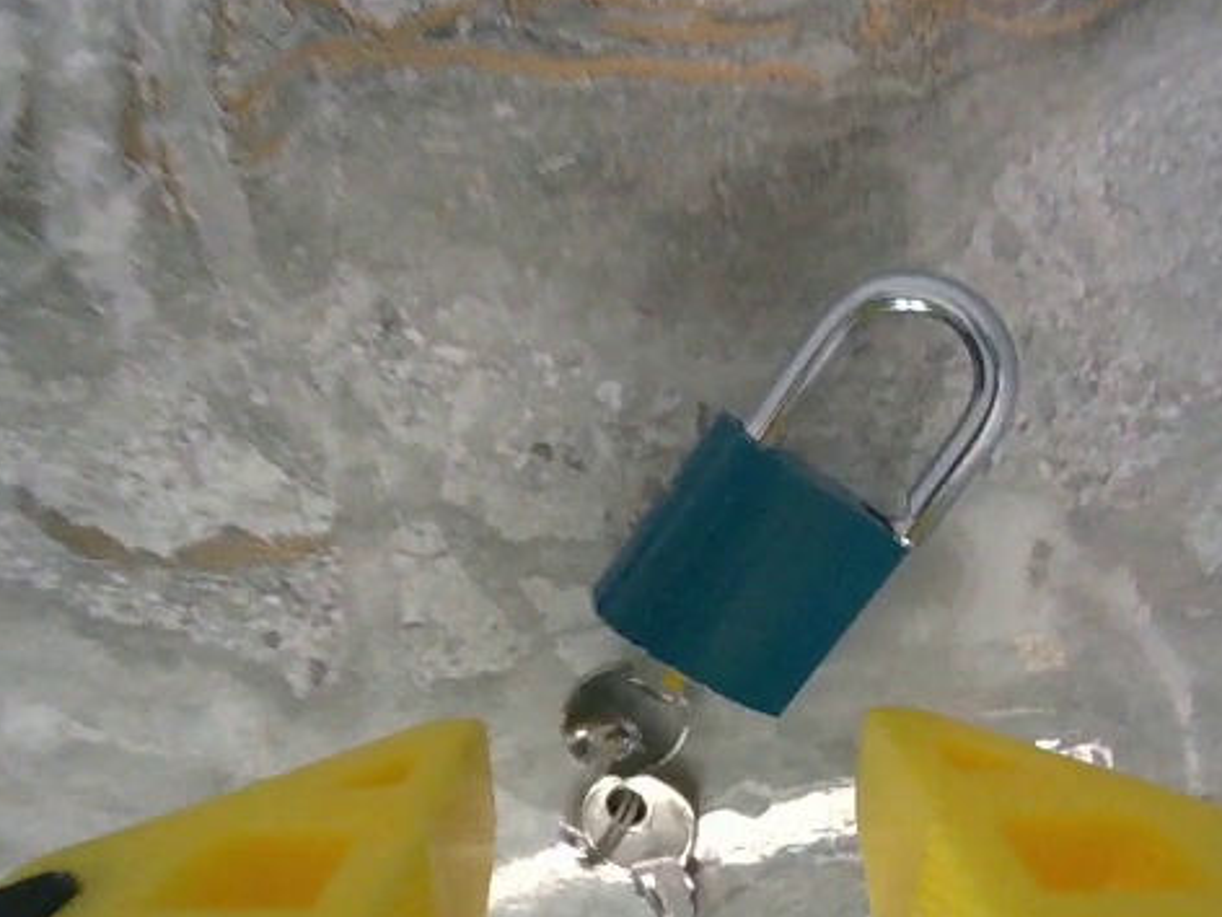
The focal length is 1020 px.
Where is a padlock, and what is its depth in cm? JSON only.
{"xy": [757, 560], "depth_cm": 10.6}
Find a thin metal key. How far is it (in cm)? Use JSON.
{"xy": [638, 814], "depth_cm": 11.6}
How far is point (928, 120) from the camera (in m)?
0.103
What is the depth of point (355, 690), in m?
0.119
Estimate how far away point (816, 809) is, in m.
0.116
